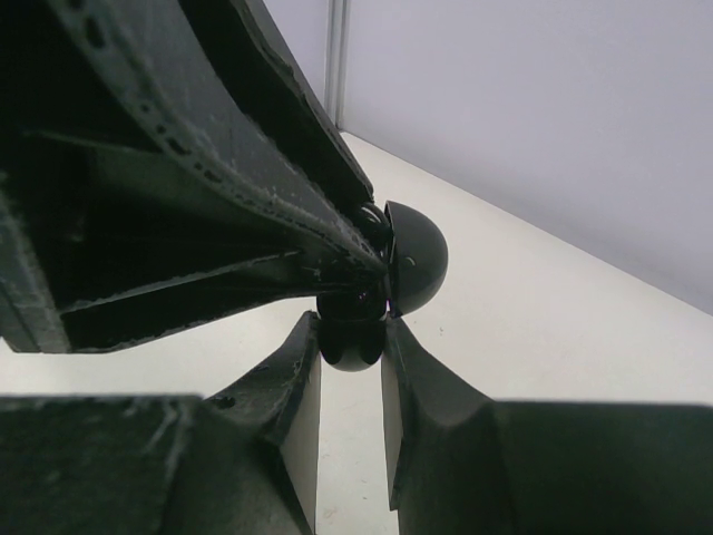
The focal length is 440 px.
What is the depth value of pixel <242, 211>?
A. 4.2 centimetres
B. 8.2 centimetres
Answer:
B
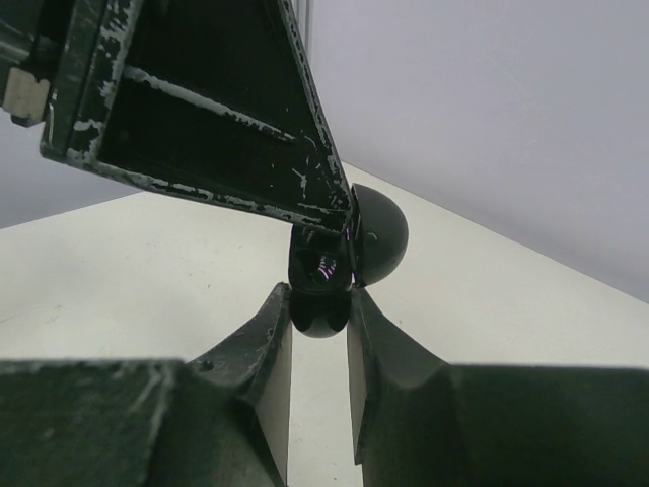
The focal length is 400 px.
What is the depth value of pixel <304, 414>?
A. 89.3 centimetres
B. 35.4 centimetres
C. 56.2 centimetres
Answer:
B
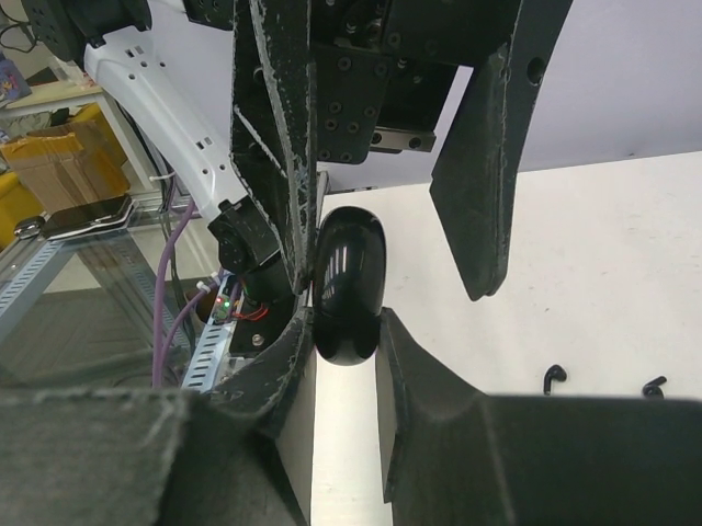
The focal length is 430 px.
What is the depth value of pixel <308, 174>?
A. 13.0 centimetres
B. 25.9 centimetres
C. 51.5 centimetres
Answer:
A
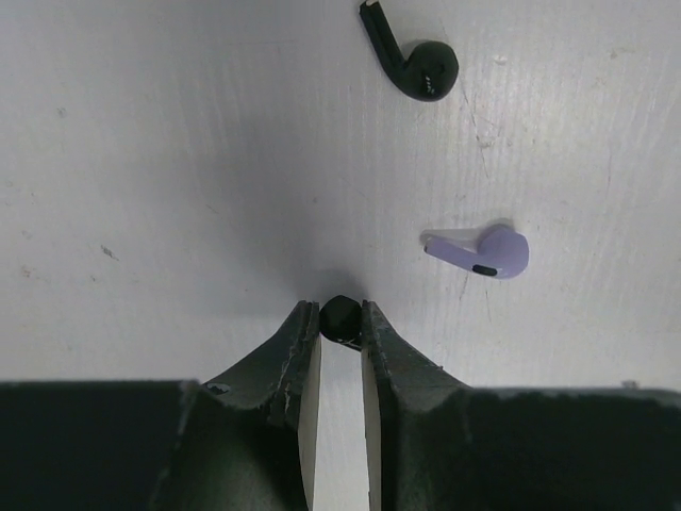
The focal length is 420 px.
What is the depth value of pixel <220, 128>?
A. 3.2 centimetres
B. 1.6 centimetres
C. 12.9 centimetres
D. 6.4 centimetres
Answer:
C
